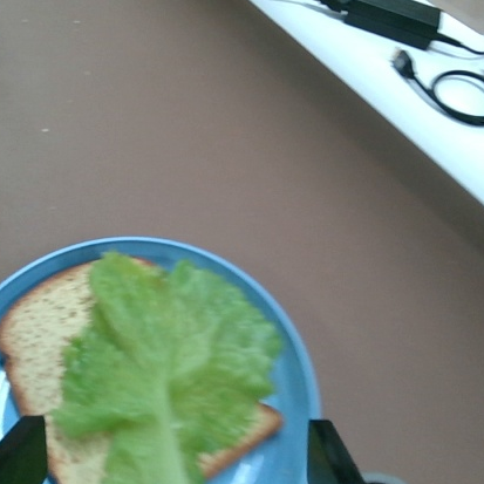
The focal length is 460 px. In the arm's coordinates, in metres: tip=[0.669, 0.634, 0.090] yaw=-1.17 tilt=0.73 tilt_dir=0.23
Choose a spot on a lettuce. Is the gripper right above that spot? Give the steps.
Lettuce: pixel (169, 365)
Spot straight below the gripper: (171, 453)
Error right in the image ~ -0.003 m
Error up in the image ~ 0.042 m
Image right, in the arm's axes = (cos(yaw), sin(yaw)) = (cos(-1.17), sin(-1.17)) = (0.390, -0.921)
Image up, in the arm's axes = (-sin(yaw), cos(yaw)) = (0.921, 0.390)
Move = error right * image right + error up * image up = -0.003 * (0.390, -0.921) + 0.042 * (0.921, 0.390) = (0.038, 0.019) m
Goal = tip + move = (0.669, 0.634) + (0.038, 0.019) = (0.707, 0.653) m
Length of the move = sqrt(0.038**2 + 0.019**2) = 0.042 m
Lined up (within 0.02 m)? 0.042 >= 0.02, so no
